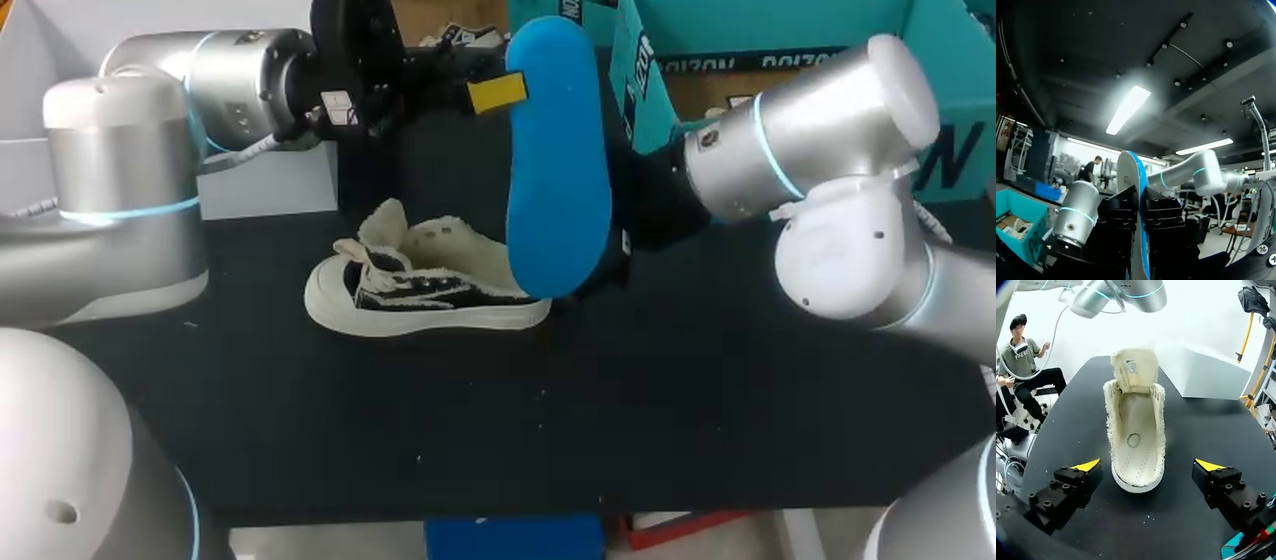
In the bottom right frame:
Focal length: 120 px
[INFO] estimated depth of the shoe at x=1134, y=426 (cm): 24
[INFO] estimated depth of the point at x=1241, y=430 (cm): 26
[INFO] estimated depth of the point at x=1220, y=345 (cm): 116
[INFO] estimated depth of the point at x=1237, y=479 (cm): 6
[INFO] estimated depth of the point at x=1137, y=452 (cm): 18
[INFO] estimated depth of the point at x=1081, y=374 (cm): 43
